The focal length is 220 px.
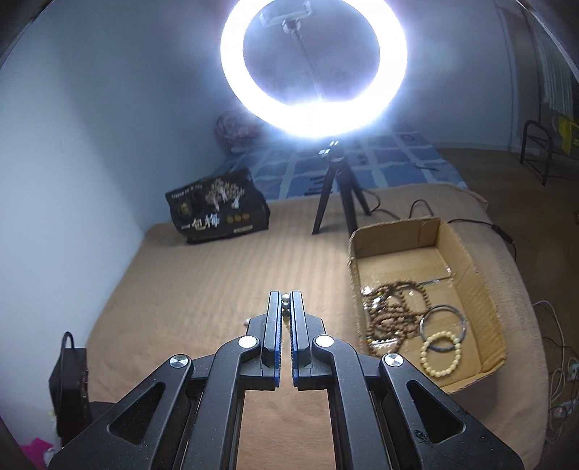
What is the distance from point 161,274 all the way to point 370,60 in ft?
1.999

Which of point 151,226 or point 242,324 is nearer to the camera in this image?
point 242,324

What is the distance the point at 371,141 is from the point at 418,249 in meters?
0.635

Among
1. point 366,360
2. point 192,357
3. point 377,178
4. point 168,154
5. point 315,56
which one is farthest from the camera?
point 168,154

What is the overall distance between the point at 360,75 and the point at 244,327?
40.8 cm

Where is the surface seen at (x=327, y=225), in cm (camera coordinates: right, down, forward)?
(9.0, -3.2, 46.9)

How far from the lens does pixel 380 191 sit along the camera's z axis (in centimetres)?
50.2

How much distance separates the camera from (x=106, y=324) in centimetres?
41.6

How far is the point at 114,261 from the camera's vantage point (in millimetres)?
537

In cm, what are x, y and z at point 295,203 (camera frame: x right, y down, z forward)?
(2.7, -9.4, 55.9)

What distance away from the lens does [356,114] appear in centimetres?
26.0

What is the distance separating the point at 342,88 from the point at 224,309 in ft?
1.311

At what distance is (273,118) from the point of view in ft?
0.991

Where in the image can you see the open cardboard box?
(481, 300)

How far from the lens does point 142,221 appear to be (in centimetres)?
65.6

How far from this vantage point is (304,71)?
24.1 centimetres

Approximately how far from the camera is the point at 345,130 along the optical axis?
284 millimetres
